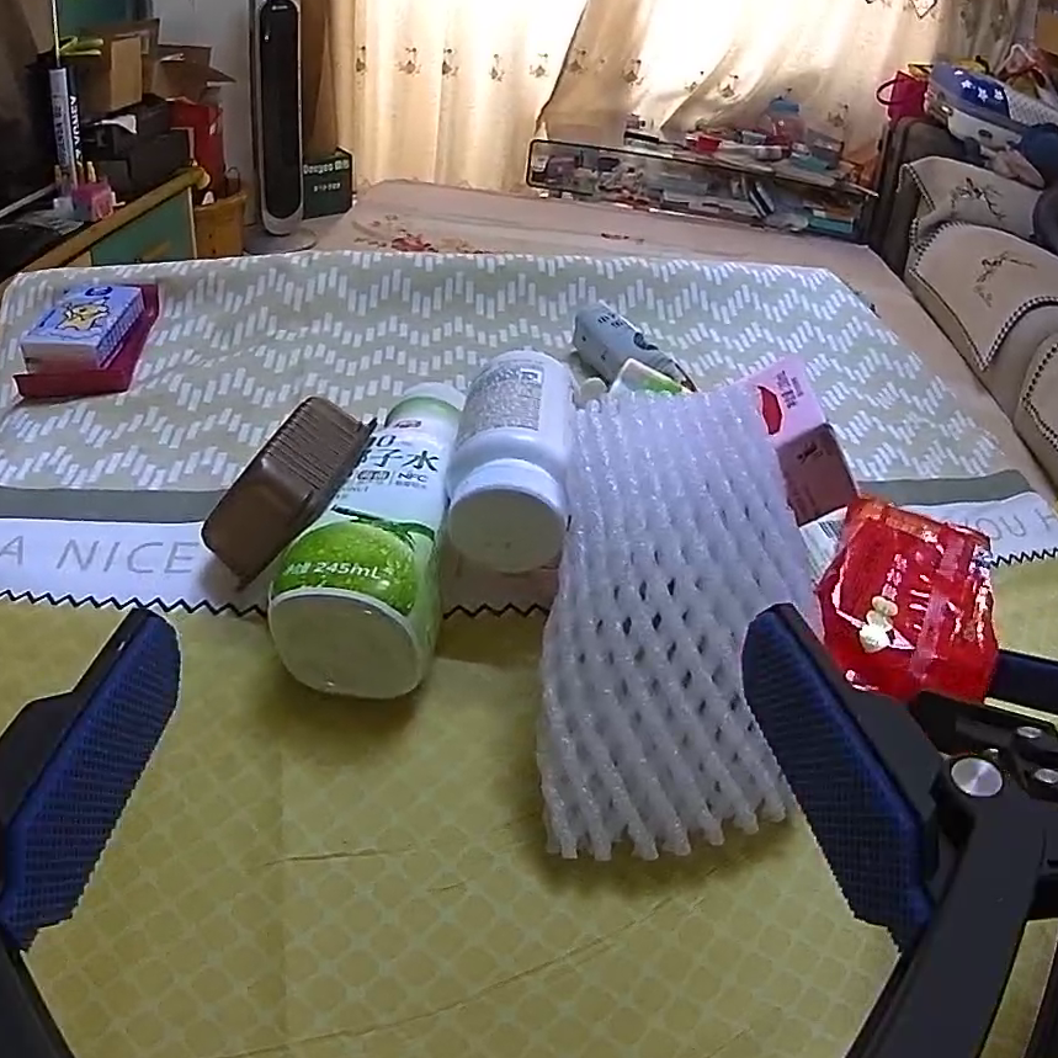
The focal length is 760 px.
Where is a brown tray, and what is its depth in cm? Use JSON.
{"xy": [287, 489], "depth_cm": 25.4}
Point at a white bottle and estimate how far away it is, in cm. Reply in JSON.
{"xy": [515, 458], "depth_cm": 25.1}
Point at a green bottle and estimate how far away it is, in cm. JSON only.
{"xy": [367, 563], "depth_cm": 22.9}
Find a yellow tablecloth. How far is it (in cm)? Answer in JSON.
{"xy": [336, 902], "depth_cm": 18.6}
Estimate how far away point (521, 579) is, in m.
0.301
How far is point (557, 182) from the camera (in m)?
2.575
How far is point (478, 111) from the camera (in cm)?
275.0
